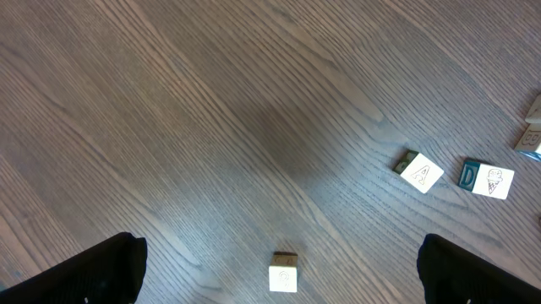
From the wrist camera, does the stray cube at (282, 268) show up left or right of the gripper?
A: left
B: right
B

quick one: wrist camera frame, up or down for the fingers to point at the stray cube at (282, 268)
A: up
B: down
B

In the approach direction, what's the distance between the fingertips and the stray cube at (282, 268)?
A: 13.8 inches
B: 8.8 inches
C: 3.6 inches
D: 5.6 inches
D

